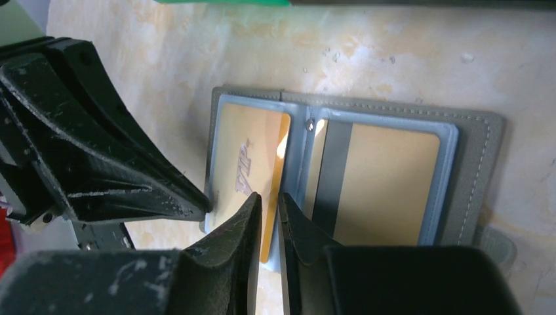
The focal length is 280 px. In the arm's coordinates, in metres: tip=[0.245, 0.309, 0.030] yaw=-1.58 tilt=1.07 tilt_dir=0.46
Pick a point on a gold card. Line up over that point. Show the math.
Gold card: pixel (254, 128)
Going straight down, the gripper lands at: (290, 196)
Offset right in the image ≈ -0.014 m
Offset up in the image ≈ 0.039 m
Image right, in the arm's axes = (cos(yaw), sin(yaw)) = (cos(-1.58), sin(-1.58)) = (-0.009, -1.000)
Image up, in the arm's axes = (-sin(yaw), cos(yaw)) = (1.000, -0.009)
Move = offset right · image right + offset up · image up = -0.014 · (-0.009, -1.000) + 0.039 · (1.000, -0.009) = (0.039, 0.014) m
New position = tip + move = (0.245, 0.309) + (0.039, 0.014) = (0.284, 0.323) m
Length of the move = √(0.039² + 0.014²) = 0.041 m
Already lined up (within 0.02 m)? 0.041 ≥ 0.02, so no
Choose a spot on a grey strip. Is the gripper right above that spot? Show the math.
Grey strip: pixel (338, 131)
Going straight down, the gripper lands at: (290, 196)
Offset right in the image ≈ 0.032 m
Offset up in the image ≈ 0.034 m
Image right, in the arm's axes = (cos(yaw), sin(yaw)) = (cos(-1.58), sin(-1.58)) = (-0.009, -1.000)
Image up, in the arm's axes = (-sin(yaw), cos(yaw)) = (1.000, -0.009)
Move = offset right · image right + offset up · image up = 0.032 · (-0.009, -1.000) + 0.034 · (1.000, -0.009) = (0.034, -0.032) m
New position = tip + move = (0.245, 0.309) + (0.034, -0.032) = (0.279, 0.277) m
Length of the move = √(0.034² + (-0.032)²) = 0.047 m
Lined up (within 0.02 m)? 0.047 ≥ 0.02, so no
